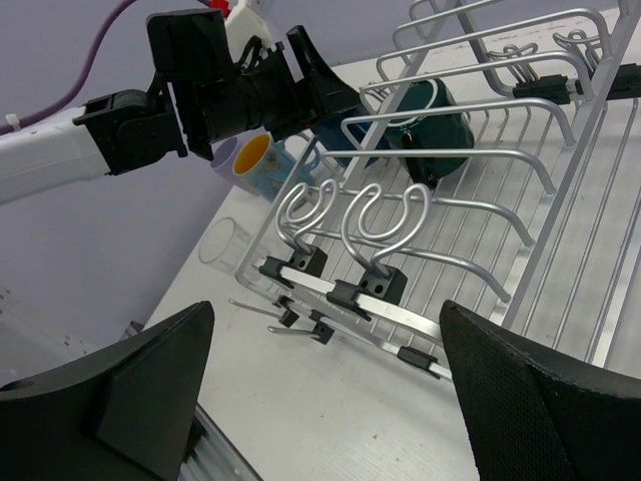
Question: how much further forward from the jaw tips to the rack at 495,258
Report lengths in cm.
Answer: 17.2

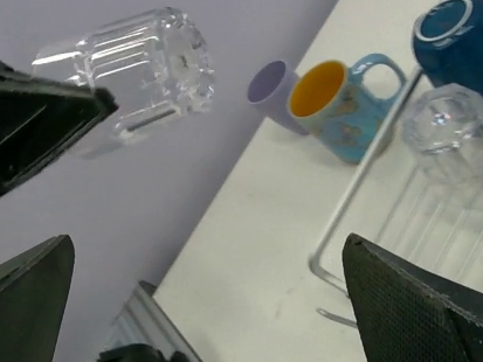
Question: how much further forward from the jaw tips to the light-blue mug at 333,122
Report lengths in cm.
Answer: 31.2

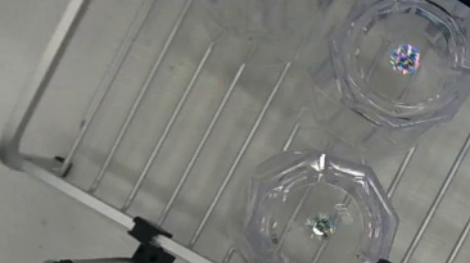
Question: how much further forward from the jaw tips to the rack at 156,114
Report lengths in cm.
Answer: 19.0

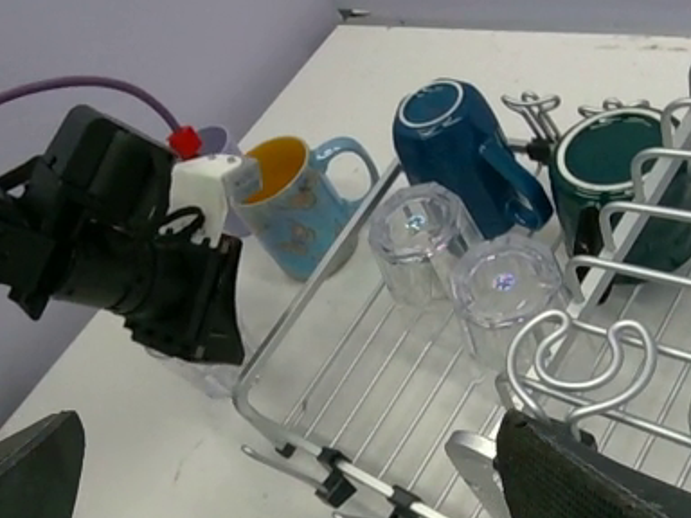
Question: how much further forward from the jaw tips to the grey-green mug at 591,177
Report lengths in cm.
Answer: 26.3

